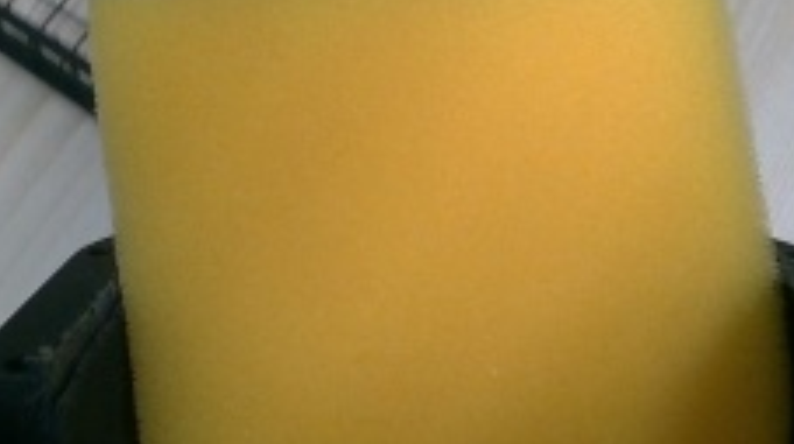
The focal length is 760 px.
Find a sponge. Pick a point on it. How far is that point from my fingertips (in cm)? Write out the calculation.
Where the fingertips would meet: at (435, 274), depth ≈ 11.4 cm
Sponge: at (445, 253), depth ≈ 7.6 cm
Forward = object depth − fingertip depth = 7.6 − 11.4 = -3.8 cm
Right of the fingertips ≈ -0.2 cm
Down from the fingertips ≈ -0.5 cm
Total distance = √(forward² + right² + down²) = √((-3.8)² + (-0.2)² + (-0.5)²) = 3.8 cm
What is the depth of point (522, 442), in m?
0.075
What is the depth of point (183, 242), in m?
0.077
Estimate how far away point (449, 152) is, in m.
0.076
